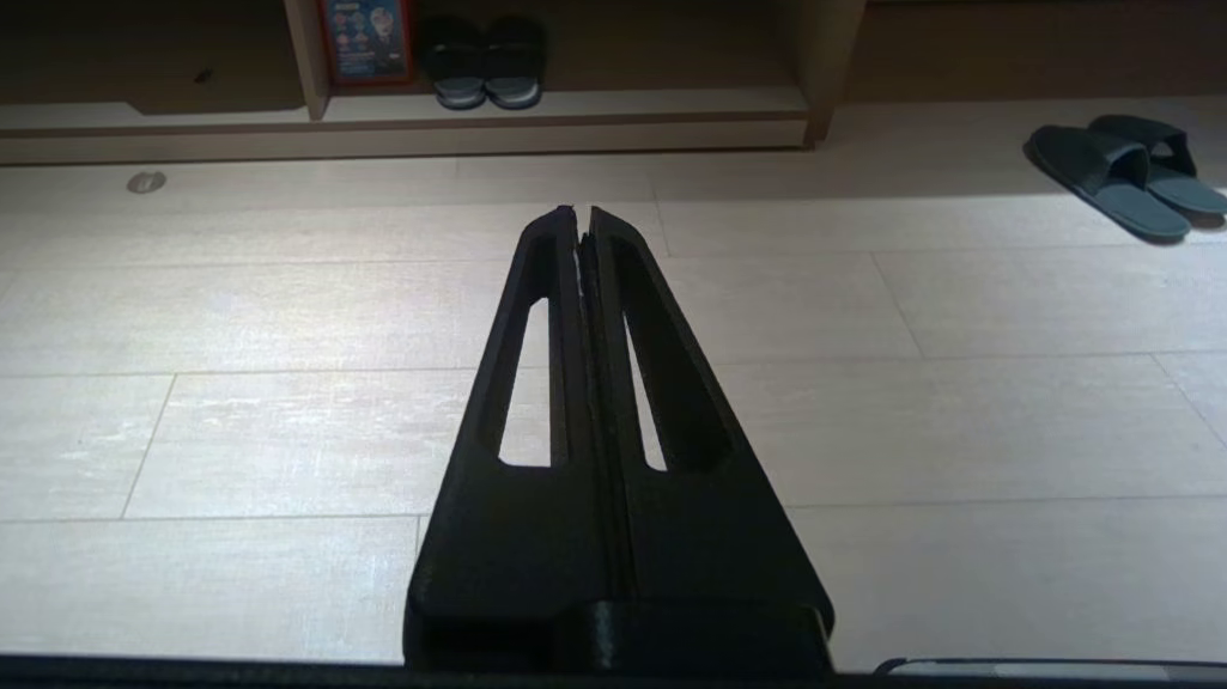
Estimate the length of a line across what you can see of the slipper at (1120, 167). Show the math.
True size: about 10.9 cm
Edges: (1094, 206), (1138, 143)
Size in the image = sqrt((1138 - 1094)^2 + (206 - 143)^2) = 77 px
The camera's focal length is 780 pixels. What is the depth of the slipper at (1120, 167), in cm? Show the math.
Depth = focal length * true size / size in the image = 780 * 10.9 / 77 = 110.4 cm
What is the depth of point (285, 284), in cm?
107.9
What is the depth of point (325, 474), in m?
0.858
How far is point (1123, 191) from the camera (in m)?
1.178
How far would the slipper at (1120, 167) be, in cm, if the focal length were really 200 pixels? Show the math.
Depth = focal length * true size / size in the image = 200 * 10.9 / 77 = 28.3 cm
